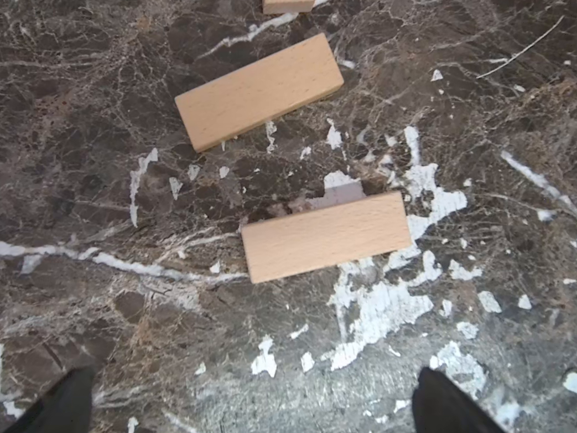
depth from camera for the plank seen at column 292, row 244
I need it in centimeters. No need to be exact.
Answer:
20 centimeters
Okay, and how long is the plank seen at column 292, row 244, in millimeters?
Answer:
88 millimeters
